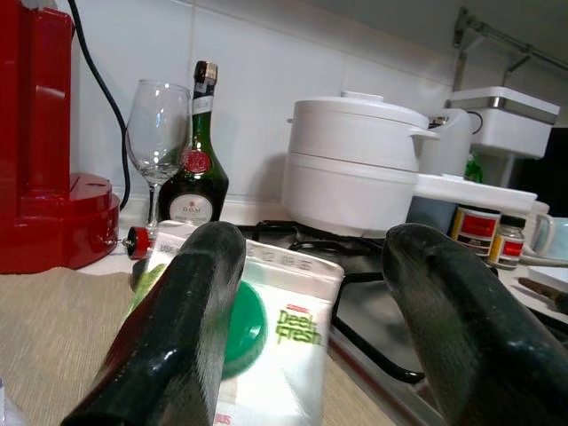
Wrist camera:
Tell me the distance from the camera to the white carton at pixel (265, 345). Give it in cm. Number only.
12.5
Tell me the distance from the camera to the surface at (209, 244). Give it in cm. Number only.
8.1
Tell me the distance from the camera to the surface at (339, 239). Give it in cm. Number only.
49.6
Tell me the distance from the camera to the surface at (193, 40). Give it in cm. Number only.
55.9
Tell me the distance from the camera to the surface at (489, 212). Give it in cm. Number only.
60.9
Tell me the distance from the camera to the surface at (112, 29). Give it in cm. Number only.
50.5
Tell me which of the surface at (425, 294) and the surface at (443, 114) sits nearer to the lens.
surface at (425, 294)
